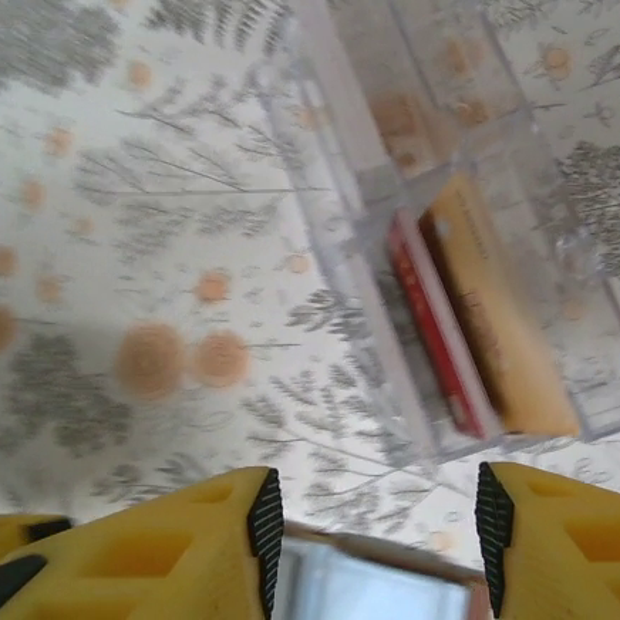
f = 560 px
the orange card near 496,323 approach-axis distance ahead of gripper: 8.7 centimeters
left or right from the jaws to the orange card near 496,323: Right
